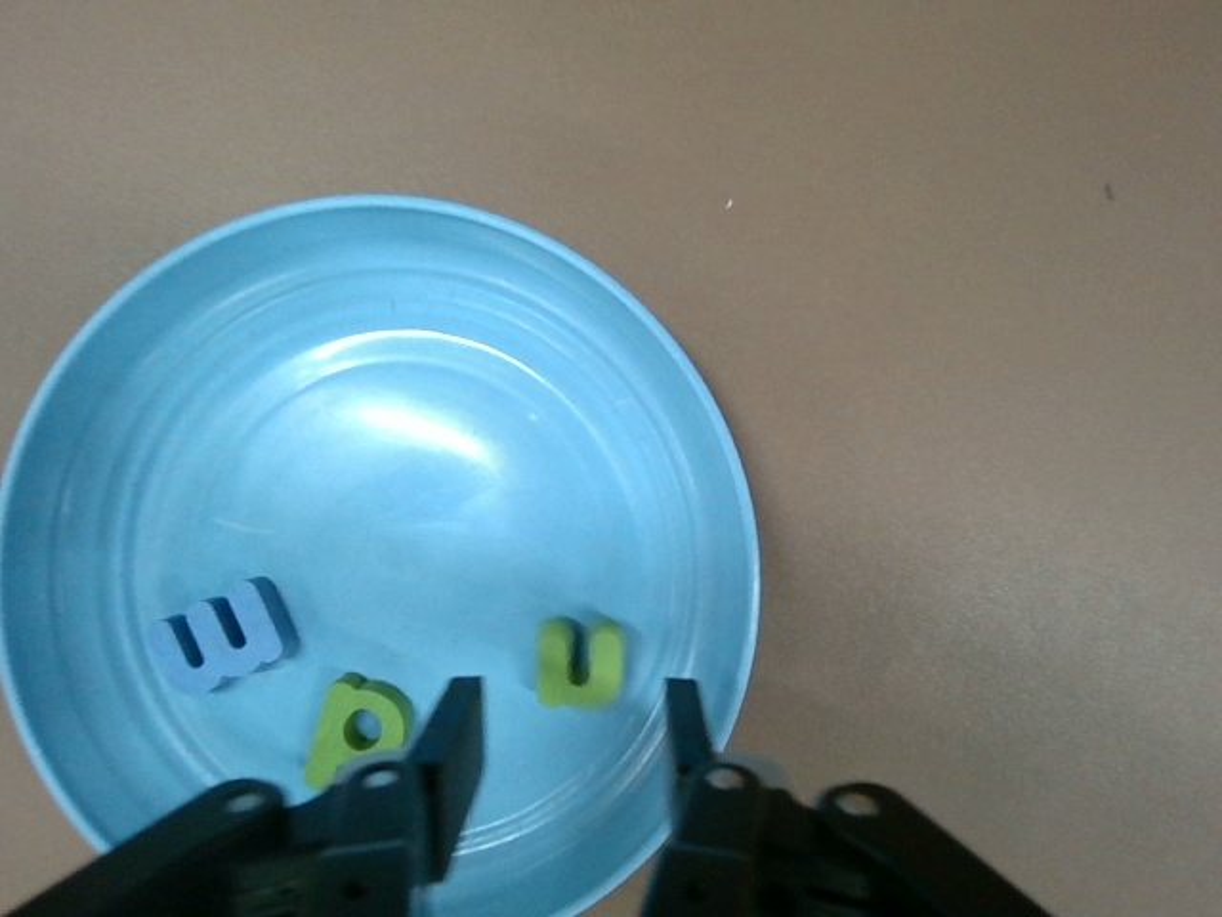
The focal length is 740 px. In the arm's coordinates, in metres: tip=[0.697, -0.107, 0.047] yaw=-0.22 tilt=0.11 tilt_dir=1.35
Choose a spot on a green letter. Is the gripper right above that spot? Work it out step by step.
Green letter: at (581, 690)
Where the gripper would land: (579, 699)
Offset right in the image ≈ 0.001 m
Offset up in the image ≈ 0.002 m
Image right, in the arm's axes = (cos(yaw), sin(yaw)) = (cos(-0.22), sin(-0.22)) = (0.976, -0.218)
Image up, in the arm's axes = (-sin(yaw), cos(yaw)) = (0.218, 0.976)
Move = offset right × image right + offset up × image up = 0.001 × (0.976, -0.218) + 0.002 × (0.218, 0.976) = (0.001, 0.002) m
New position = tip + move = (0.697, -0.107) + (0.001, 0.002) = (0.698, -0.105) m
Distance to move = √(0.001² + 0.002²) = 0.002 m
Lined up (within 0.02 m)? 0.002 < 0.02, so yes
